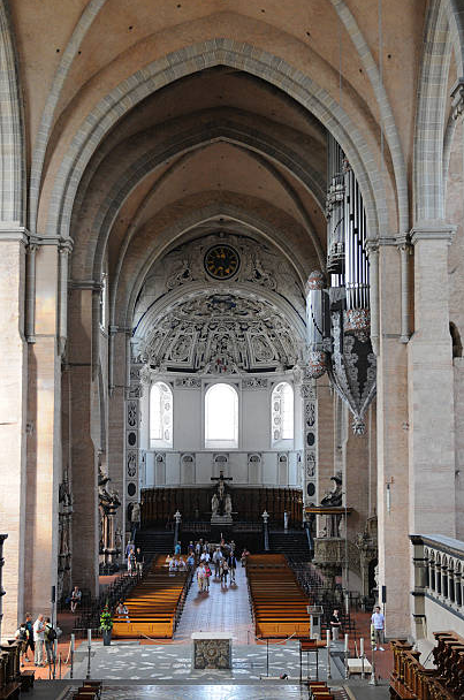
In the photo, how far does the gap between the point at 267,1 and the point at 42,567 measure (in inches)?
610

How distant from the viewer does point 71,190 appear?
80.7ft

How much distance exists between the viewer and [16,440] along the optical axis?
892 inches

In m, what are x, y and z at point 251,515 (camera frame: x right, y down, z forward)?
(1.06, 8.94, 50.07)

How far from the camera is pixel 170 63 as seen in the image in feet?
82.8

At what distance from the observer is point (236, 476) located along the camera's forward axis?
51509 millimetres

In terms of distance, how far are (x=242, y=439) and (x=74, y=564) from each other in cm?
2347

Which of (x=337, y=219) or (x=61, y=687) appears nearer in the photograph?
(x=61, y=687)

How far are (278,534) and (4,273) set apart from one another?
2616 centimetres

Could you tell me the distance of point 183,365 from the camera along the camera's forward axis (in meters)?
51.3

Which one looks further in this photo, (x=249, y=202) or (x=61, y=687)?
(x=249, y=202)

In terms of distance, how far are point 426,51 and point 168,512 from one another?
33368 millimetres

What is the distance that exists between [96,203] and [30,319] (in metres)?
8.89

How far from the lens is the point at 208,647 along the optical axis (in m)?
19.1

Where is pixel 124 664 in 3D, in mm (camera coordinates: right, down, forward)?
(-2288, 6728, 19775)

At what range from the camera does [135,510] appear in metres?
42.1

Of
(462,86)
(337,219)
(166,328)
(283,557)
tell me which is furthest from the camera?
(166,328)

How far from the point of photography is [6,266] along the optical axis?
23126 mm

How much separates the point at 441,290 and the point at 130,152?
1447 centimetres

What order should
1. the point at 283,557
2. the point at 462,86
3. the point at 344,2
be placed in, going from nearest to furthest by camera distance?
the point at 462,86
the point at 344,2
the point at 283,557

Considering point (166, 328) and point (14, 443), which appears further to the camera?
point (166, 328)

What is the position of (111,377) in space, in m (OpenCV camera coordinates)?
(-5.12, 1.15, 39.16)

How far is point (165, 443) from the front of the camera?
51.8 meters
